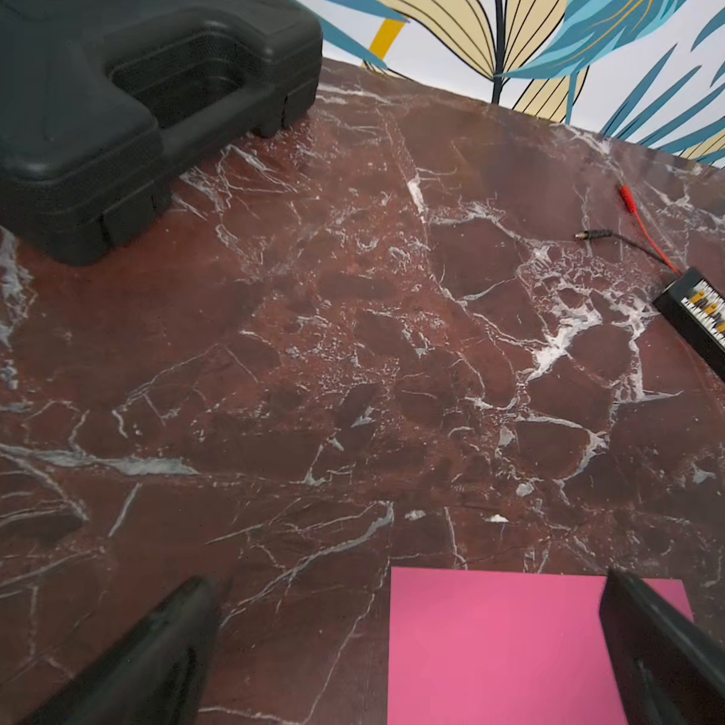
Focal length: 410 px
With col = 1 - int(2 * x / width), which index would the black connector board near column 707, row 321 get, column 1 or column 0? -> Column 0.
Which side edge of the image is the black plastic case near column 54, row 104 close to, right or left? -> Left.
